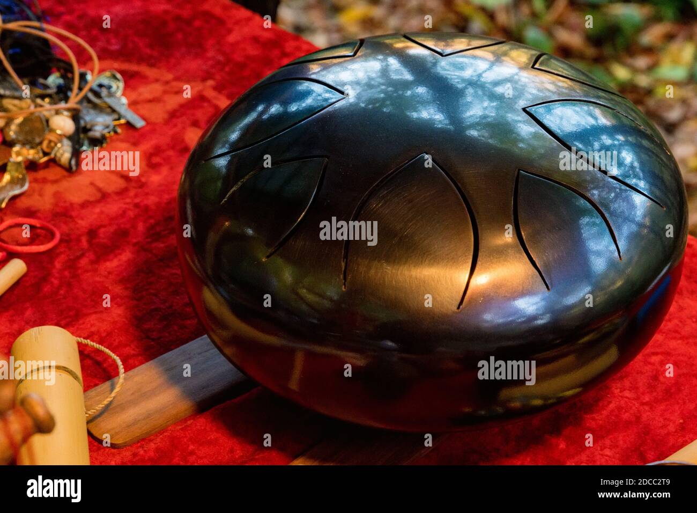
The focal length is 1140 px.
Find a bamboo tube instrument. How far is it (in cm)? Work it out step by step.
Position in the image: (56, 396)
Edge pixels: (44, 326), (62, 464)
Apparent size = √((62 − 44)² + (464 − 326)²) = 139 px
Real size ≈ 8.9 cm
Distance from the camera = focal length × real size / apparent size = 1140 × 8.9 / 139 = 73.0 cm
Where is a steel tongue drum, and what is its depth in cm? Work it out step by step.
Position in the image: (431, 232)
Edge pixels: (180, 232), (686, 228)
Apparent size = √((686 − 180)² + (232 − 228)²) = 506 px
Real size ≈ 29.4 cm
Distance from the camera = focal length × real size / apparent size = 1140 × 29.4 / 506 = 66.2 cm
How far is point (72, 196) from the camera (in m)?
0.98
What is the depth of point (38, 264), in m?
0.91
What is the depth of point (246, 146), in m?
0.70
